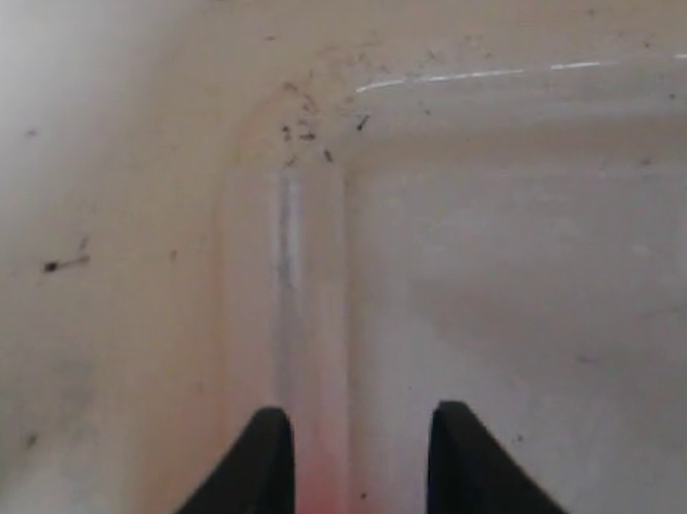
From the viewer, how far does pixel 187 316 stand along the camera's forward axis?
172 mm

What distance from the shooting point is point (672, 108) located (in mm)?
153

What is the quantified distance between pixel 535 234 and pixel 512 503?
0.087m

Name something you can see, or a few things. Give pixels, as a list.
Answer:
- clear capped tube (307, 307)

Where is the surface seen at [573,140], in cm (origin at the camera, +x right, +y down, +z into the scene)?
(4.9, -2.5, 16.0)

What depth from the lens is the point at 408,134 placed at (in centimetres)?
17.2

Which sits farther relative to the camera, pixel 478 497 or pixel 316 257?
pixel 316 257

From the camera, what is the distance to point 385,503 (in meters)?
0.185

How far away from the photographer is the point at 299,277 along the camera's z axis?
184 millimetres

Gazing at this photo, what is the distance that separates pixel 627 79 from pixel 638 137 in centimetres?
1.2

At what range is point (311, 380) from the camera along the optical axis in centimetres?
18.6

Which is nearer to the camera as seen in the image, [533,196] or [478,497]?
[478,497]

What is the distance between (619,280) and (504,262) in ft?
0.080

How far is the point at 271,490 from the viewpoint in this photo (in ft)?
0.353

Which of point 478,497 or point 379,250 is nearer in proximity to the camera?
point 478,497

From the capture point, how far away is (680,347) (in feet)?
0.516

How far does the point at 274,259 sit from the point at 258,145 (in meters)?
0.028

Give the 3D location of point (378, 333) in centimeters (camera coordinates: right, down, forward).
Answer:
(0.8, 1.8, 18.1)
